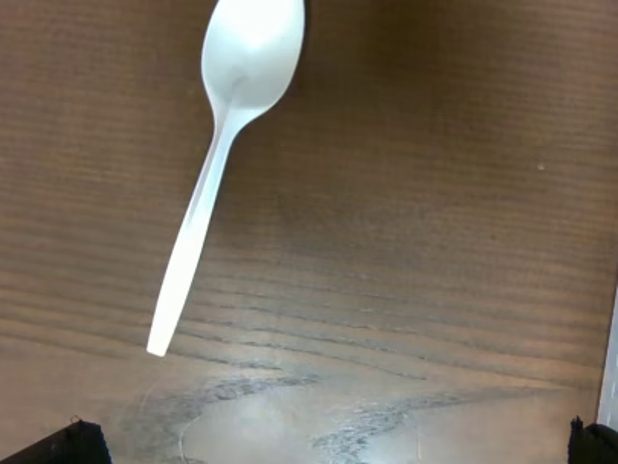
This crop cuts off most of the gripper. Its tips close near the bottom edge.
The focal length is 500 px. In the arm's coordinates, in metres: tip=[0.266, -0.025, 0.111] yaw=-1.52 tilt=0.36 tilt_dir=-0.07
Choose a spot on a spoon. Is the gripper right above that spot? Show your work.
Spoon: pixel (254, 40)
Where the gripper would land: (318, 323)
Gap right in the image ≈ -0.027 m
Gap up in the image ≈ 0.117 m
Image right, in the arm's axes = (cos(yaw), sin(yaw)) = (cos(-1.52), sin(-1.52)) = (0.051, -0.999)
Image up, in the arm's axes = (-sin(yaw), cos(yaw)) = (0.999, 0.051)
Move = gap right × image right + gap up × image up = -0.027 × (0.051, -0.999) + 0.117 × (0.999, 0.051) = (0.116, 0.033) m
New position = tip + move = (0.266, -0.025) + (0.116, 0.033) = (0.382, 0.008) m
Distance to move = √(0.116² + 0.033²) = 0.121 m
Lined up (within 0.02 m)? 0.121 ≥ 0.02, so no
